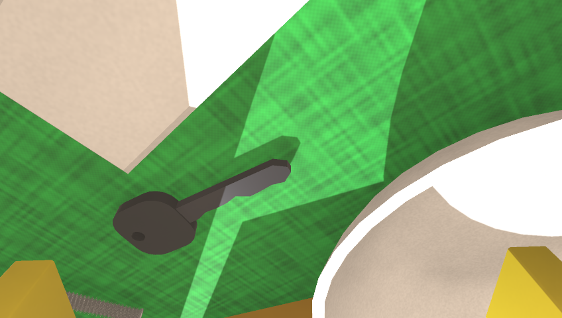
Query: If the gripper were to line up with the key, would it shift left or right? Use a full sentence.
Result: In the photo, the key is found to the left of the gripper.
Query: Compute the distance from the fingertips to the bowl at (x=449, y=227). Use a full sentence.
Result: The distance from the fingertips to the bowl is 2 in.
Query: How far forward must the end effector still travel before its fingertips come level with the key? Use a full sentence.
Result: Ignoring sideways offset, the key is ahead of the fingertips along the gripper's axis by 1 in.
Query: Relative to my gripper, is the surface at (x=421, y=102) on the left or the right? Use a full sentence.
Result: Aligning the TCP with the surface at (x=421, y=102) requires a shift to the right.
Query: Left/right offset of the surface at (x=520, y=230) with respect to the end effector? Use a full sentence.
Result: For the fingers to line up with the surface at (x=520, y=230), the hand should shift 3 in right.
Query: Compute the distance along the gripper's forward axis from the finger tips to the surface at (x=520, y=230). Use a full sentence.
Result: Measured along the approach axis, the fingertips are short of the surface at (x=520, y=230) by 1 in.
